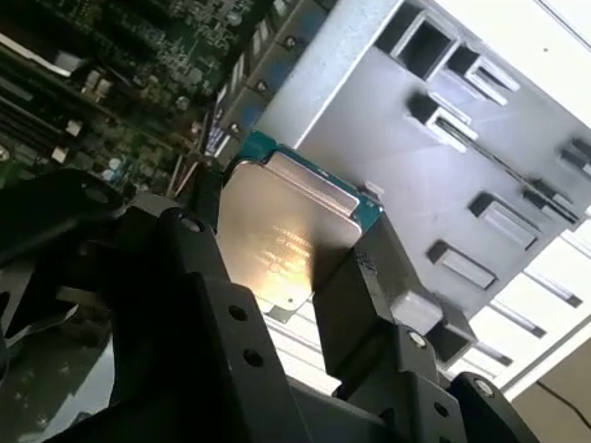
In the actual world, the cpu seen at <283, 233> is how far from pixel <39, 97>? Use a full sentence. The estimated distance from pixel <39, 97> to the cpu seen at <283, 233> is 23.0 centimetres.
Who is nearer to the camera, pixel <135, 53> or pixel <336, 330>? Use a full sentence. Of pixel <135, 53> and pixel <336, 330>, the lower depth value goes to pixel <336, 330>.
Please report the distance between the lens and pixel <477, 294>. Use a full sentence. Pixel <477, 294> lies at roughly 42.3 centimetres from the camera.
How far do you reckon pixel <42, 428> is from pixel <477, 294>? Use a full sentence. Measured in 3D, the distance from pixel <42, 428> to pixel <477, 294> is 33.2 centimetres.
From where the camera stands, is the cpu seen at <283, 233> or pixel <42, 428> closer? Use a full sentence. From the camera's viewpoint, the closer of the cpu seen at <283, 233> and pixel <42, 428> is the cpu seen at <283, 233>.
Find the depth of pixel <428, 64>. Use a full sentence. The image puts pixel <428, 64> at a depth of 30.7 centimetres.
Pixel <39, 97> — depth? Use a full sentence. In this image, the depth of pixel <39, 97> is roughly 30.4 centimetres.
